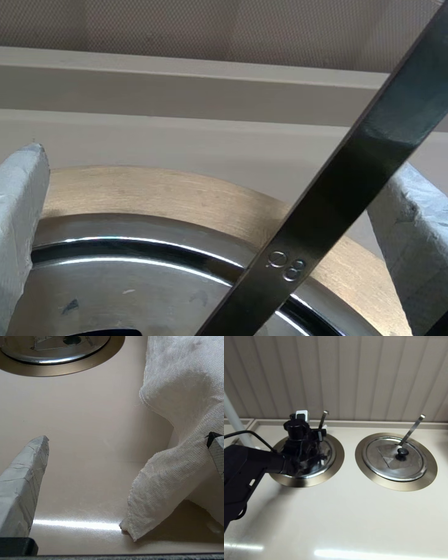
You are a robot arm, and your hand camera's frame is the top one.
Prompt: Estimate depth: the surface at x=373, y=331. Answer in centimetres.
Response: 15.7cm

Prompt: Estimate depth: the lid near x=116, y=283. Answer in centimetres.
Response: 15.2cm

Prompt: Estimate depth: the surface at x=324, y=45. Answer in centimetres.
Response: 23.3cm

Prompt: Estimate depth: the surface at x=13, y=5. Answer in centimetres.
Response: 18.9cm

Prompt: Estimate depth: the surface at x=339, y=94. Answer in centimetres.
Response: 23.3cm

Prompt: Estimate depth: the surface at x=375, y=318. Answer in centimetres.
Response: 16.0cm

